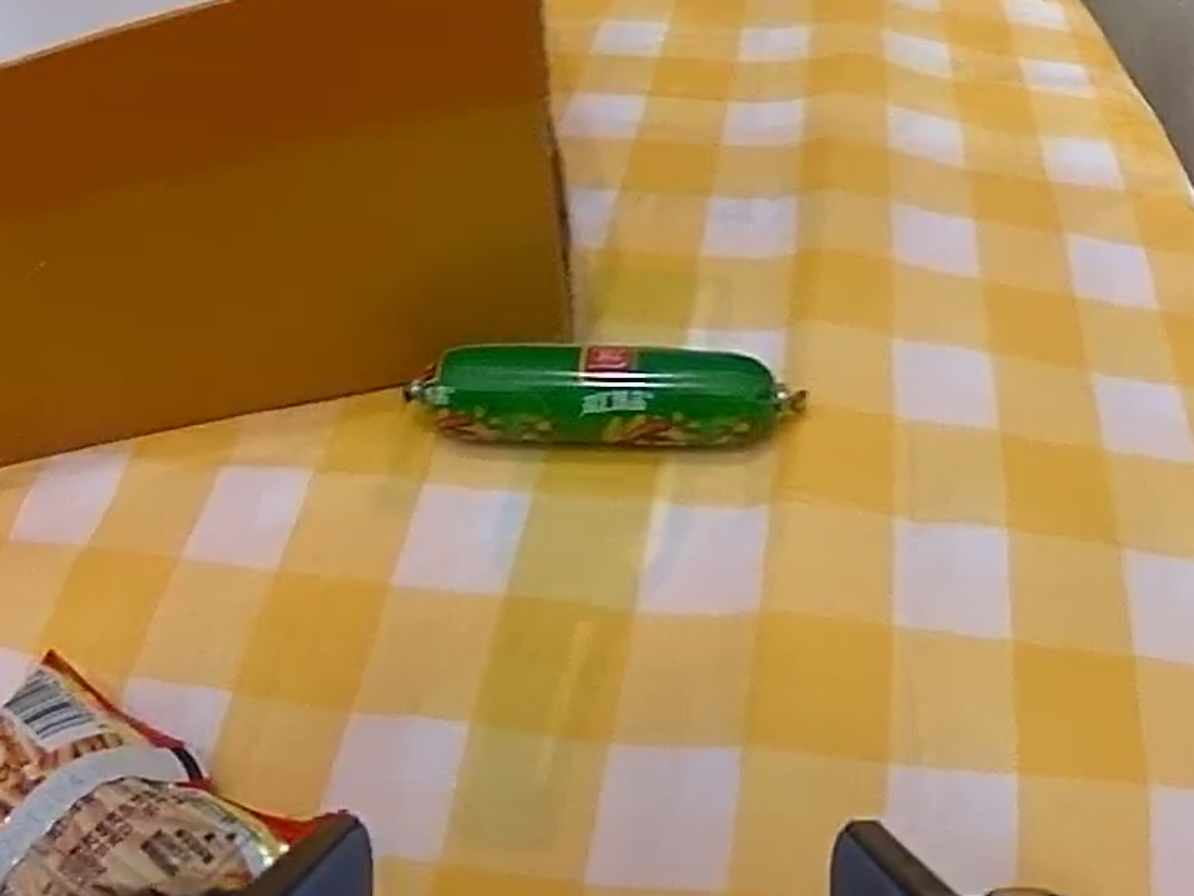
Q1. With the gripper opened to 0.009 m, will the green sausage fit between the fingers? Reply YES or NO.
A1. NO.

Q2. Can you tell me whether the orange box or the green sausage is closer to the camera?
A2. Pretty sure it's the orange box.

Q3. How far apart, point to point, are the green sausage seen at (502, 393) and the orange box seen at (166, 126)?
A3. ~0.100 m

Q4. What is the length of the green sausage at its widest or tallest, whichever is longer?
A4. I'd put the green sausage at 0.095 m.

